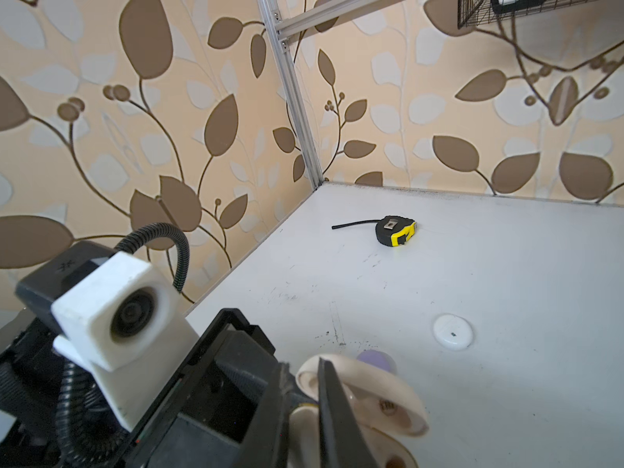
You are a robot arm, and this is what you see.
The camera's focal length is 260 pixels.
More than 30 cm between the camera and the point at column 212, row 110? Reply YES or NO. YES
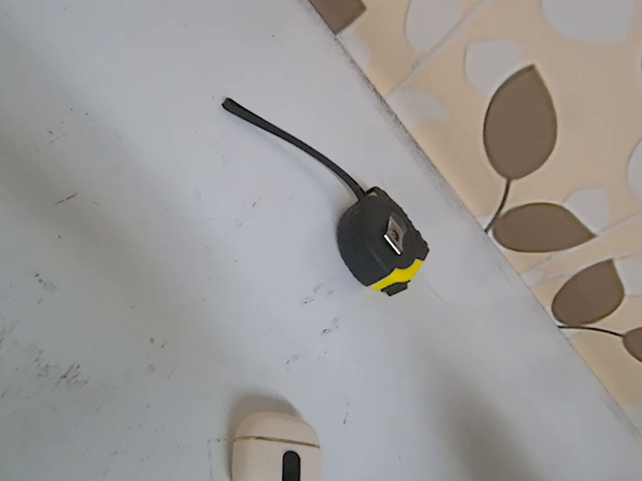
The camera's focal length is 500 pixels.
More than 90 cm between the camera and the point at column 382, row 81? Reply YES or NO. NO
